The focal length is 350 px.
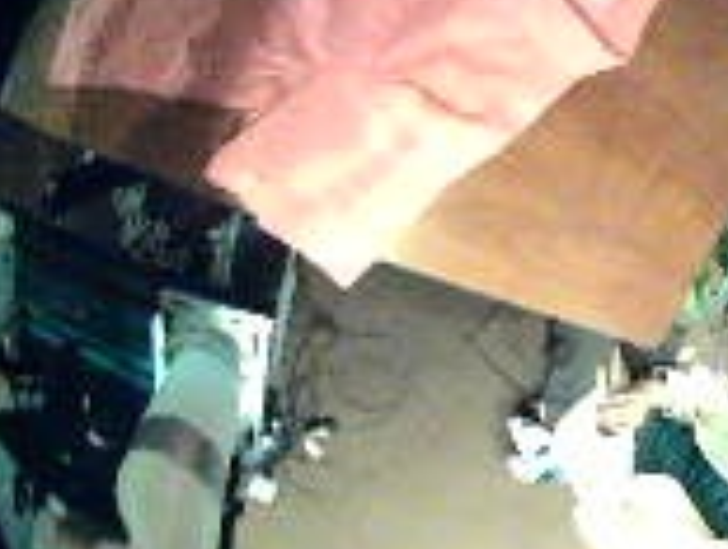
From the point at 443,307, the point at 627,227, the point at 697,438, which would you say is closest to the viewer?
the point at 627,227

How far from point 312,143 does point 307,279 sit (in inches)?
33.61

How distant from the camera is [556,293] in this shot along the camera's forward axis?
33.4 cm

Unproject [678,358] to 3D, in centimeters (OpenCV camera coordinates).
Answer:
(70.3, 20.3, 57.9)

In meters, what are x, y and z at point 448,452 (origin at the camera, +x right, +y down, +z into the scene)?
(0.281, 0.722, 1.362)

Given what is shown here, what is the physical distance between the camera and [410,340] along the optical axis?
1.192m

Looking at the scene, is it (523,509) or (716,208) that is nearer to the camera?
(716,208)

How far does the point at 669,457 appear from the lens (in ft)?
1.654

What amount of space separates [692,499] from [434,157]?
0.854 metres

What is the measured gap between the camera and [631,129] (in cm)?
27.0

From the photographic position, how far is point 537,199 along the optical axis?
0.303m

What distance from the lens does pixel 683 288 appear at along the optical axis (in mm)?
322

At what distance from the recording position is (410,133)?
29.5 cm

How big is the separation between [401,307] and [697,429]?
0.922 m

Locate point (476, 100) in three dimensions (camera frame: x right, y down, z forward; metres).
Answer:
(0.079, -0.147, 0.281)

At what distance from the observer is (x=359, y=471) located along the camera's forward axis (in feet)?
4.579

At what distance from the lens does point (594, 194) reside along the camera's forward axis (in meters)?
0.296

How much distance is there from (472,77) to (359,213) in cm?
14.4

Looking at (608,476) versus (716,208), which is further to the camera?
(608,476)

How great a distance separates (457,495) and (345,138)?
1.637m

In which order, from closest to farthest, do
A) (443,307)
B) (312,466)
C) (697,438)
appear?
1. (697,438)
2. (443,307)
3. (312,466)

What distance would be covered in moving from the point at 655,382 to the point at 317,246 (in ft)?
2.244

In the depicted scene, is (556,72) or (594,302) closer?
(556,72)
